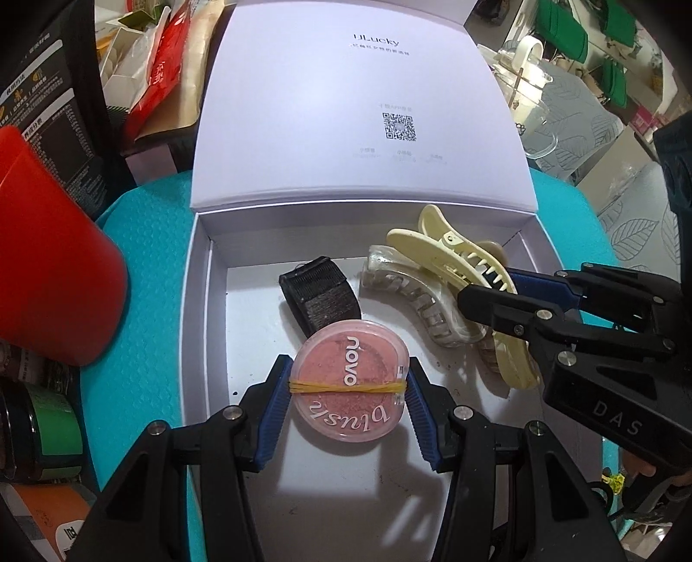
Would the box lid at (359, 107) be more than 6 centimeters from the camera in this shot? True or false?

True

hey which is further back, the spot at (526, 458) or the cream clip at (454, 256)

The cream clip at (454, 256)

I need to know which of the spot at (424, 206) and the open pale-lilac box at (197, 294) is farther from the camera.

The spot at (424, 206)

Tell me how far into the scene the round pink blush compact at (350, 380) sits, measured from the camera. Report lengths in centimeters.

10.5 centimeters

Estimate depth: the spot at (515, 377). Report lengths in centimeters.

11.3 centimeters

